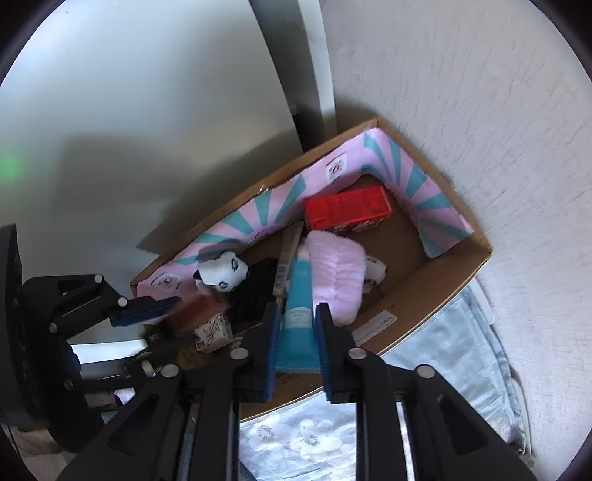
[request] Please tell me the depth of point (x=366, y=298) as seen from the camera. Tell me briefly.
[reply] Along the camera's viewing axis, point (x=366, y=298) is 9.2 inches out.
[request] how far is it point (x=457, y=322) to the small panda plush located at (x=222, y=272)
Answer in a sentence.
[reply] As the crow flies, point (x=457, y=322) to the small panda plush located at (x=222, y=272) is 11.0 inches.
[request] the pale blue floral bedsheet located at (x=459, y=348) further than 13 inches from cam
True or false?
[reply] false
[request] Camera-to-point (x=457, y=322) range? Tell me briefly.
[reply] The distance from the camera to point (x=457, y=322) is 8.4 inches.
[request] Need the closer of the small panda plush located at (x=222, y=272) and the pink fluffy cloth located at (x=337, y=270) to the camera. Answer in a sentence.
[reply] The small panda plush located at (x=222, y=272) and the pink fluffy cloth located at (x=337, y=270) differ in depth, and the closer of them is the pink fluffy cloth.
[request] i need the depth for point (x=416, y=171)
Answer in a sentence.
[reply] By my estimate, point (x=416, y=171) is 7.0 inches from the camera.
[request] between the open cardboard box located at (x=437, y=281) and the red carton located at (x=346, y=207) which is further from camera
Answer in a sentence.
[reply] Between the open cardboard box located at (x=437, y=281) and the red carton located at (x=346, y=207), the one lying at greater depth is the red carton.
[request] What is the distance between the camera and point (x=390, y=294)? Tell me briefly.
[reply] The depth of point (x=390, y=294) is 8.8 inches.
